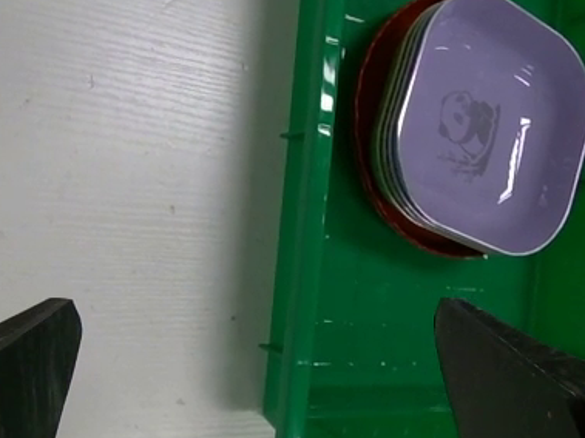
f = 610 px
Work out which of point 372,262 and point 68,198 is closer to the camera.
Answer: Point 68,198 is closer to the camera.
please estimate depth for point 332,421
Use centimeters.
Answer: About 36.7 centimetres from the camera.
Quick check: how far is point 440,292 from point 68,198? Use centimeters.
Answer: Straight line: 24.9 centimetres.
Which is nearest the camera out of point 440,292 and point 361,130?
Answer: Point 361,130 is nearer the lens.
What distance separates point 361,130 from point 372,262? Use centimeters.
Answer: ~8.7 centimetres
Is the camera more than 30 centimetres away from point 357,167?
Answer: Yep
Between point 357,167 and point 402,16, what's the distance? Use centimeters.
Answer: Roughly 9.5 centimetres in a straight line.
